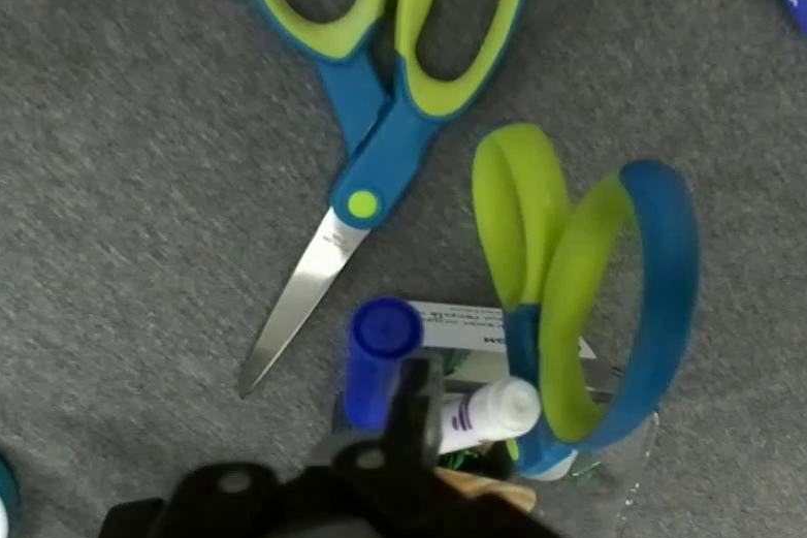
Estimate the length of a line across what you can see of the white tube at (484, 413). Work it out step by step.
Real size ≈ 1.4 cm
Endpoints: (477, 390), (494, 441)
Size in pixels = √((494 - 477)² + (441 - 390)²) = 54 px
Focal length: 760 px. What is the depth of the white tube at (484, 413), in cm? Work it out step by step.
Distance from the camera = focal length × real size / size in pixels = 760 × 1.4 / 54 = 19.7 cm
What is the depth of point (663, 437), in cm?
35.4
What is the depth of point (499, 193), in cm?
19.4
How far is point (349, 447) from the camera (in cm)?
11.6
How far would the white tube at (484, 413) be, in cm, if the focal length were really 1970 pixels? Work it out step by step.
Distance from the camera = focal length × real size / size in pixels = 1970 × 1.4 / 54 = 51.1 cm
